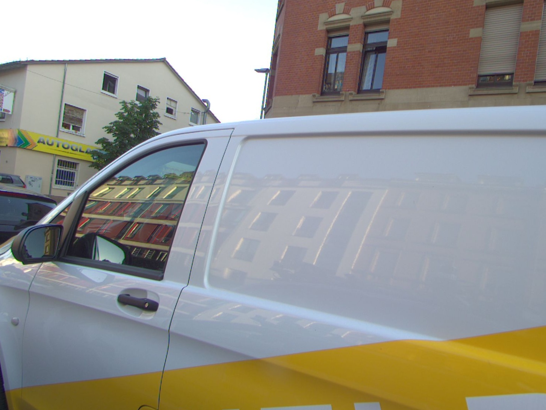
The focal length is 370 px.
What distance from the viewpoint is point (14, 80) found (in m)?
24.6

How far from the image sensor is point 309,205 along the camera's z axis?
1.27 metres

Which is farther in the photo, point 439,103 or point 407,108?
point 407,108

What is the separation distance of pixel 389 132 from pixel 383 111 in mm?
78

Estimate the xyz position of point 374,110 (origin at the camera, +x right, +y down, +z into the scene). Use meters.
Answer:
(0.33, -0.29, 1.18)

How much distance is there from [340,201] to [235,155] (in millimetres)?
550

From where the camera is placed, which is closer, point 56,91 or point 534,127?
point 534,127

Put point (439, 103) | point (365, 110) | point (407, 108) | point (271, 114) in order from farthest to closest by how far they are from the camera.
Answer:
1. point (271, 114)
2. point (365, 110)
3. point (407, 108)
4. point (439, 103)

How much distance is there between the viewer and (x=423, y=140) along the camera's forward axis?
1.12 meters

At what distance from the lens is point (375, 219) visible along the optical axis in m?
1.10

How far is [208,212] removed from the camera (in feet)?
5.33

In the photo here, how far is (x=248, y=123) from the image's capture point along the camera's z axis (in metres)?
1.54

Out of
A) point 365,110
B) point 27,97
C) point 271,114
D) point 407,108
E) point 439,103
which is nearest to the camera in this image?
point 439,103

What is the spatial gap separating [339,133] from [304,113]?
5.9 inches

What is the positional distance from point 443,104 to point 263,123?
66 cm

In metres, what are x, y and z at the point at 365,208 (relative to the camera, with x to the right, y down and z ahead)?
(0.29, 0.01, 1.13)

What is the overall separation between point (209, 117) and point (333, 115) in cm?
48

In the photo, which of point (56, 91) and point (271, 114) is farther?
point (56, 91)

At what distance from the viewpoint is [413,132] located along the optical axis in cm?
111

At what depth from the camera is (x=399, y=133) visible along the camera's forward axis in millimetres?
1152

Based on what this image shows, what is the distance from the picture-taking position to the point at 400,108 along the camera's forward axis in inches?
44.2

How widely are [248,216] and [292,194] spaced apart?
27 cm

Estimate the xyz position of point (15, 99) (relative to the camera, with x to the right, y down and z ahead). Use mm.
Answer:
(-15432, -6122, 24249)
